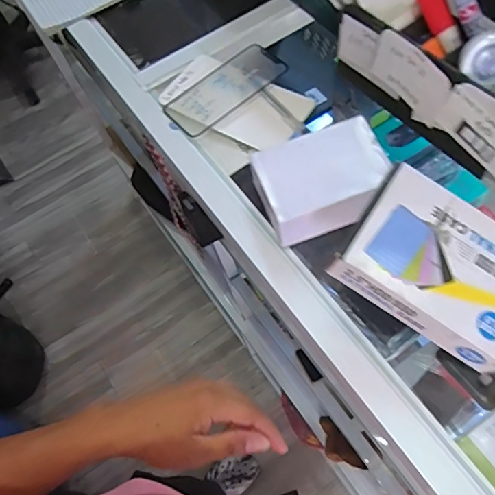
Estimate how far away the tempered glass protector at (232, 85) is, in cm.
50.3
